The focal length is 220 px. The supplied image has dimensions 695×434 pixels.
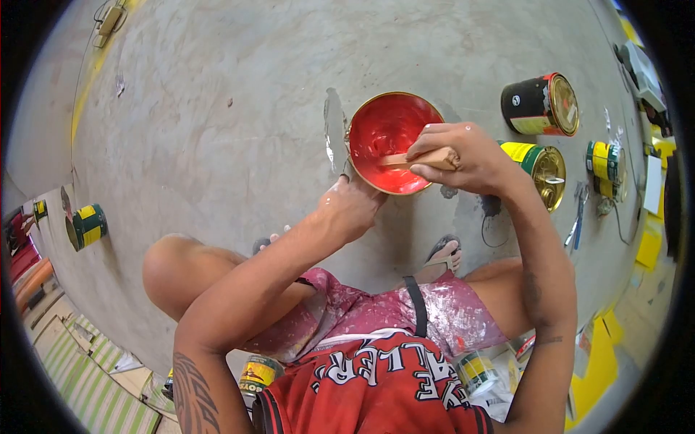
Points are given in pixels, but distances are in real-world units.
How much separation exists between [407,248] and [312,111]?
1.409ft

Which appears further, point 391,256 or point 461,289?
point 391,256

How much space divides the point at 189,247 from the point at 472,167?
0.386 meters

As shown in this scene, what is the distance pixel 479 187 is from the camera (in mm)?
223

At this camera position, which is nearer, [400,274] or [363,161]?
[363,161]

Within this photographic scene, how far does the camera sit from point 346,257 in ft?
1.866

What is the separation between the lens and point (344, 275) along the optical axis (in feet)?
1.922

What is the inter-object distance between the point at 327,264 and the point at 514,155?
1.785 ft

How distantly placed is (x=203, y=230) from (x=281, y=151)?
13.41 inches

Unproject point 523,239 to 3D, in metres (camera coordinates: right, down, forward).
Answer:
(0.230, 0.041, 0.214)

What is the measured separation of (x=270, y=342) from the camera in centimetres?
30.5

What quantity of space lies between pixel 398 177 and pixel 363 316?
274mm

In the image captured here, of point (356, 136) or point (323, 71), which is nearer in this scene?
point (356, 136)

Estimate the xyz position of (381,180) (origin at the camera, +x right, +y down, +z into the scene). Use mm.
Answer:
(68, -49, 400)

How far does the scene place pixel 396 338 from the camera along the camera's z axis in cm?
30.3

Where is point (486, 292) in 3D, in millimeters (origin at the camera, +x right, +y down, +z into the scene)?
(271, 161, 337)

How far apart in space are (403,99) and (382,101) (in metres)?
0.040

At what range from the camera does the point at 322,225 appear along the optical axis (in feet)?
0.856

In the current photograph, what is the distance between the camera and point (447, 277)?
1.408ft

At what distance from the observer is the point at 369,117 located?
38.3cm

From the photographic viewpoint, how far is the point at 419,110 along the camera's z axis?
0.370 meters
